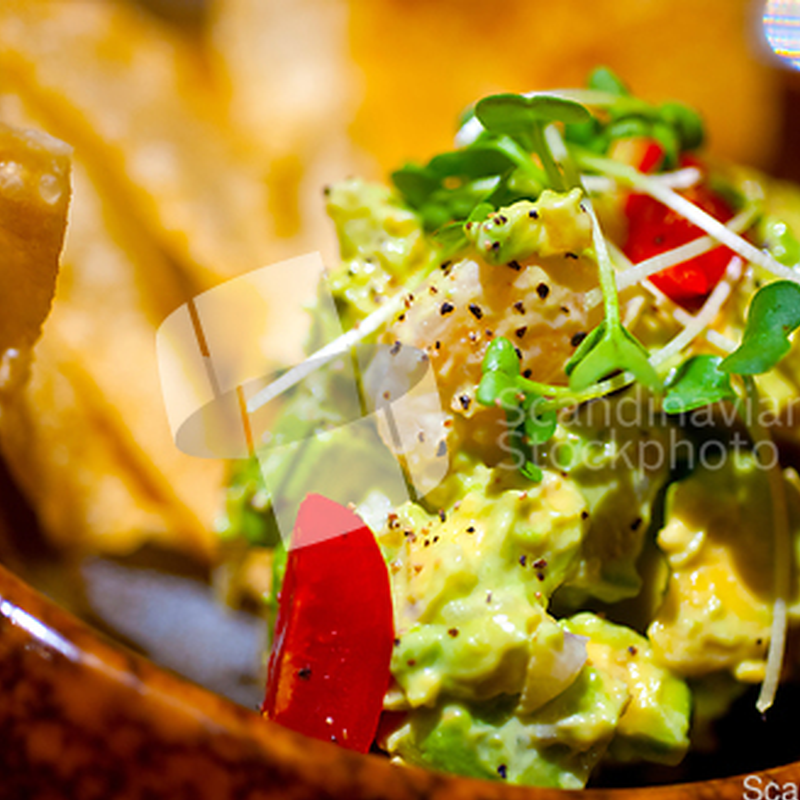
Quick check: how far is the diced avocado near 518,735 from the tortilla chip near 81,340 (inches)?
~4.1 in.

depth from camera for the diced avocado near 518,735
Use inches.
~5.2 in.

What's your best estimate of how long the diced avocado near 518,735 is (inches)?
~0.9 in.

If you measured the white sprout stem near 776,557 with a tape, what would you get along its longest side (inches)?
~1.5 in.

